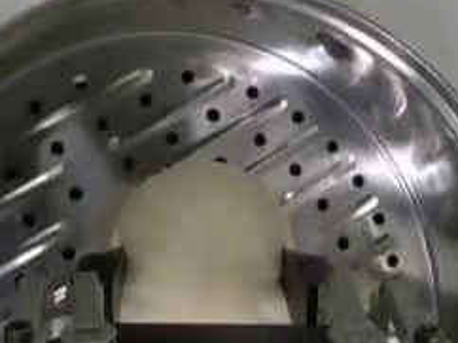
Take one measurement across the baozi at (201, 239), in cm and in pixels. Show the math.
Real span ~ 6.5 cm
Edges: (118, 239), (288, 239)
Apparent span = 288 - 118 = 170 px
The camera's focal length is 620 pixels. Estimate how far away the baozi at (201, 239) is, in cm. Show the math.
Distance from the camera = focal length * real span / apparent span = 620 * 6.5 / 170 = 23.7 cm
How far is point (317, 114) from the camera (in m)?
0.311
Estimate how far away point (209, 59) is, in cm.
30.6
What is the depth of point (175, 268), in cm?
22.6
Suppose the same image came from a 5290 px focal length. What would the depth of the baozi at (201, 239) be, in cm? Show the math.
Distance from the camera = focal length * real span / apparent span = 5290 * 6.5 / 170 = 202.3 cm
